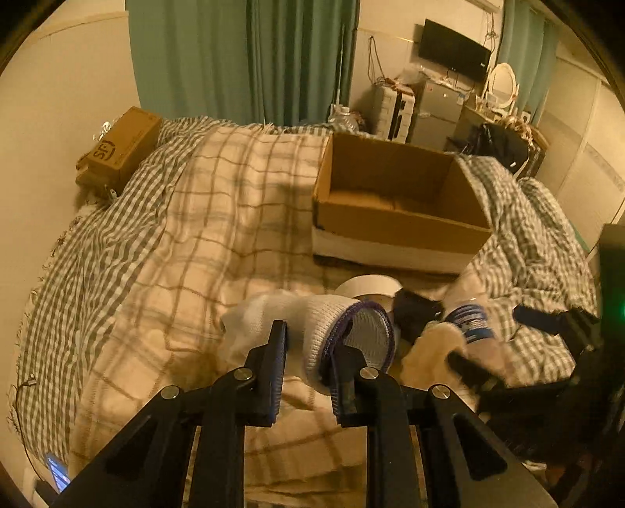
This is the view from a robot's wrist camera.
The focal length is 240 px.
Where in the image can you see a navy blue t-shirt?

no navy blue t-shirt in this image

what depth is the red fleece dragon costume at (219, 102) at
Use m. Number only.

not in this picture

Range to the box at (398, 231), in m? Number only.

0.241

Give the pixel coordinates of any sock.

(312, 324)

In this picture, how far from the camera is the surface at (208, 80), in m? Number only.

1.002

